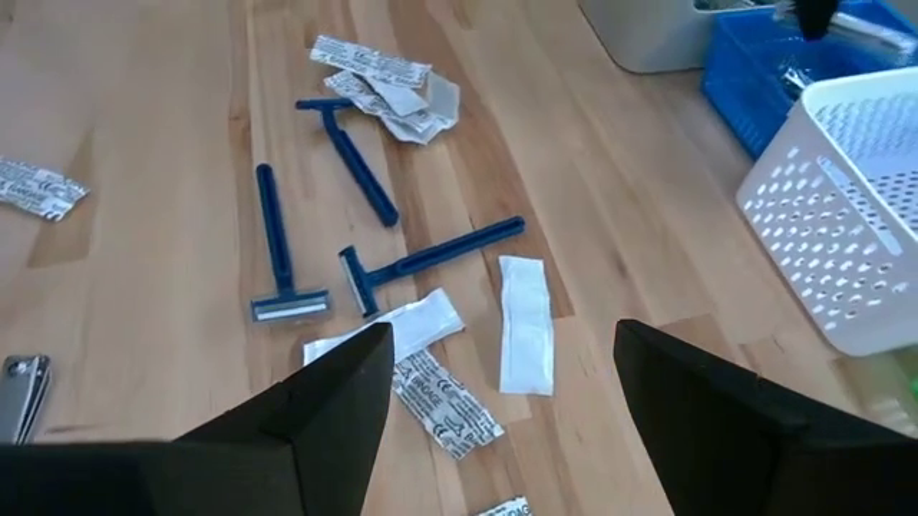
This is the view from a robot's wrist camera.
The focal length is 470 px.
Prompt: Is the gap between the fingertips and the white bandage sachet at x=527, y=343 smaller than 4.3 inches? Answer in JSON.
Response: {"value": false}

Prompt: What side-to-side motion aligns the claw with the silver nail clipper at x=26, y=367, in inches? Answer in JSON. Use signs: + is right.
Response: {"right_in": -8.8}

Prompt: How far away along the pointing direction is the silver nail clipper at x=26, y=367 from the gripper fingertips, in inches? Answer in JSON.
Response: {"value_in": 3.6}

